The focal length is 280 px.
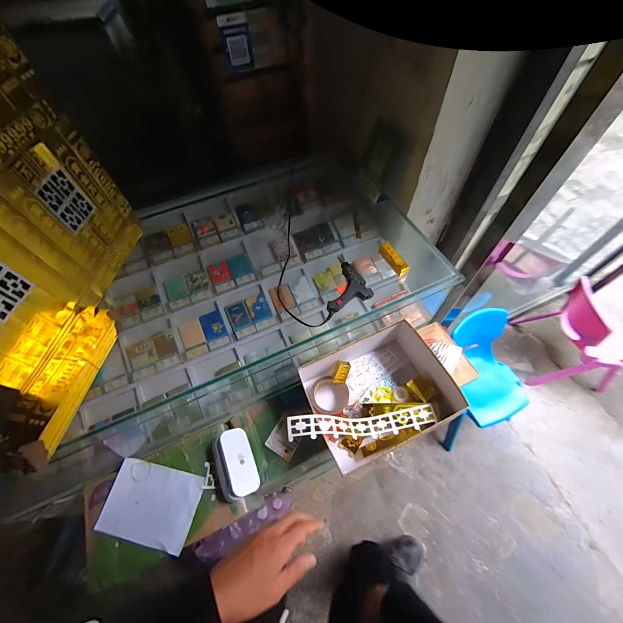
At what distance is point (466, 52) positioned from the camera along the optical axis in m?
0.50

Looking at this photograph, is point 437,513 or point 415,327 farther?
point 437,513

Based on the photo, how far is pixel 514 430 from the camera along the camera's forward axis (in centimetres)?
118.8

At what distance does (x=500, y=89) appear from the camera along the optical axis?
58.7 cm

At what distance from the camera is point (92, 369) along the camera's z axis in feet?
1.82

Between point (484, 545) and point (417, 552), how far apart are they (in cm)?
28.7

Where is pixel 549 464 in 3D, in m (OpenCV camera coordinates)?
(0.968, 0.626, 1.159)

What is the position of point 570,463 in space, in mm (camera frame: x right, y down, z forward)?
(1053, 616, 1155)

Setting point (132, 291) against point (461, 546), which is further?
point (461, 546)

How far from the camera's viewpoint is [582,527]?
102.9 centimetres

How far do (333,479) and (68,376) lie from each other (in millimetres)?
1018

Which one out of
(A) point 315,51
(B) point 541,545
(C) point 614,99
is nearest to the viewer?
(C) point 614,99

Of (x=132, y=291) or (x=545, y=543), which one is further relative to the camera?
(x=545, y=543)

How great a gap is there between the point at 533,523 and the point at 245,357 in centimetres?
122.4

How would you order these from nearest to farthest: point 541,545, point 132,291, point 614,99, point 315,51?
point 614,99 → point 132,291 → point 315,51 → point 541,545

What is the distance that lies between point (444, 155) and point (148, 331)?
852 millimetres

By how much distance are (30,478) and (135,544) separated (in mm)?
280

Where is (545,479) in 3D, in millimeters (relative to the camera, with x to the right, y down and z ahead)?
(907, 656, 1105)

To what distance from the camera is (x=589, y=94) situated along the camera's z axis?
41.5 centimetres

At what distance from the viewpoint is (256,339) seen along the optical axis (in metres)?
0.77

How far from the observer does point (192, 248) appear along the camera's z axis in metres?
0.80

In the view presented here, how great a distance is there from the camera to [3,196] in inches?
17.74

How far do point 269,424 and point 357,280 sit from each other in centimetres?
42.5
